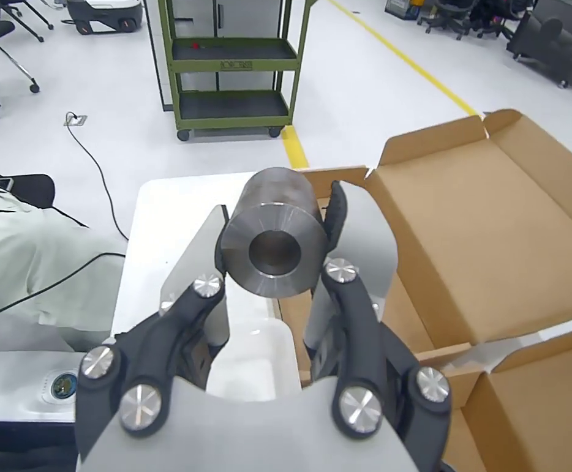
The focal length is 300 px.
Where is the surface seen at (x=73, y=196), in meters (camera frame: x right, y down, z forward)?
(-0.970, -0.175, 1.229)

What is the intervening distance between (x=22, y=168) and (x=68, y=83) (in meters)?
0.916

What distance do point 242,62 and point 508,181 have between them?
1217 millimetres

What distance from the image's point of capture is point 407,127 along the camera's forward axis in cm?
171.2

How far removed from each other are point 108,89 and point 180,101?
740 millimetres

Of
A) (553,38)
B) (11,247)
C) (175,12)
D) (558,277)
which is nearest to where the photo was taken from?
(558,277)

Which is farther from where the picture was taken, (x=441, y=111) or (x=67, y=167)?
(x=441, y=111)

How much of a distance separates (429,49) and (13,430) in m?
3.373

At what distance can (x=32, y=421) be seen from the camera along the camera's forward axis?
1.629 ft

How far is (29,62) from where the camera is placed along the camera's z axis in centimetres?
193.1

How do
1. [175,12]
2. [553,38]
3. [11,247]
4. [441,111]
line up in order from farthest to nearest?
[553,38] > [441,111] > [175,12] > [11,247]

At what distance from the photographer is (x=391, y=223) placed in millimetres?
473

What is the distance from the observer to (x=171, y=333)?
75mm

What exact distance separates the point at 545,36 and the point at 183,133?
2854mm

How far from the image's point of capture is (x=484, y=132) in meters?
0.477

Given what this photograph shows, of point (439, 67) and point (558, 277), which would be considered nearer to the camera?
point (558, 277)

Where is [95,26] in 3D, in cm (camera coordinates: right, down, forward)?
(-175.3, -192.7, 230.1)

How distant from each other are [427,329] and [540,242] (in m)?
0.185

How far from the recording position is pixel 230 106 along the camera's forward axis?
1.517m

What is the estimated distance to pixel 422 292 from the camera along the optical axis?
422 mm

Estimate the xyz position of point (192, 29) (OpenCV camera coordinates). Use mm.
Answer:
(-484, -1066, 1354)

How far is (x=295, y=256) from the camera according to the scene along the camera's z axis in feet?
0.358
